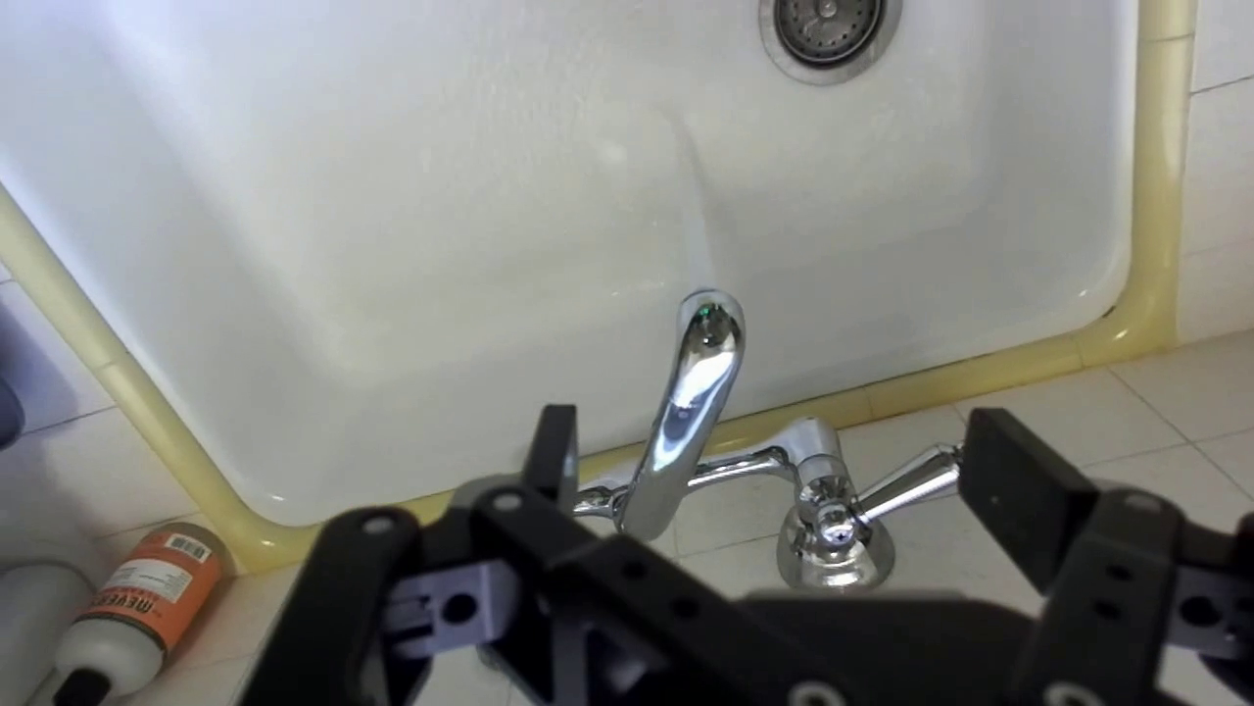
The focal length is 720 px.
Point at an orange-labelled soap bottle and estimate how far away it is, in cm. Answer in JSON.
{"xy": [152, 589], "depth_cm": 55.2}
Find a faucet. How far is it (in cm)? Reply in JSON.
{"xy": [817, 453], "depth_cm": 38.8}
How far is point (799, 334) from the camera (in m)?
0.616
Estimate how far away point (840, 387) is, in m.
0.577
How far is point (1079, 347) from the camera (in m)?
0.532
